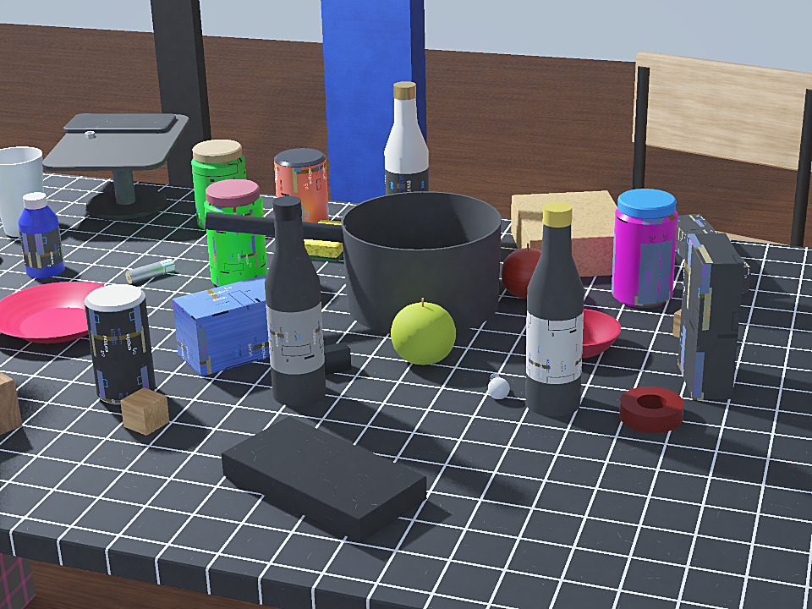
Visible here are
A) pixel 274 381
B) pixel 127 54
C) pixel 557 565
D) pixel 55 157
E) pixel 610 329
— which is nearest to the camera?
pixel 557 565

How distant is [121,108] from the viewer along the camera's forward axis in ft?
18.666

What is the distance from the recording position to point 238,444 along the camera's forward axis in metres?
1.386

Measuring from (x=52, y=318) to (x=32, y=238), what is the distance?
0.156m

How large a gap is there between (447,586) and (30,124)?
15.363 ft

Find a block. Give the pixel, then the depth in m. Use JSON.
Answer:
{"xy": [145, 411], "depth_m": 1.448}

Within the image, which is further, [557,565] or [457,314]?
[457,314]

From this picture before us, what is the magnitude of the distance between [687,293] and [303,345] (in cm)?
42.8

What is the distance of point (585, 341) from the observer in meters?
1.630

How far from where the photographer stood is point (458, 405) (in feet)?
4.934

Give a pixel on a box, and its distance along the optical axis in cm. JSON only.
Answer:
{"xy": [325, 478], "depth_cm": 132.4}

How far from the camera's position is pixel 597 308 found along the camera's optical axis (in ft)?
5.650

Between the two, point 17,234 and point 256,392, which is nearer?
point 256,392

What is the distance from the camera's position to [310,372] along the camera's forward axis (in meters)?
1.499

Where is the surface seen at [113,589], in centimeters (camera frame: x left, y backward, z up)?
(57.7, -269.5, -56.4)

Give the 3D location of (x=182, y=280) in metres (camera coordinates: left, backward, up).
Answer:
(0.300, -1.833, 0.032)

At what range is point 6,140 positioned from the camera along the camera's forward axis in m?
5.331

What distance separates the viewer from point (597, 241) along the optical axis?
1.790m

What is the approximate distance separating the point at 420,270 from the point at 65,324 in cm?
45.6
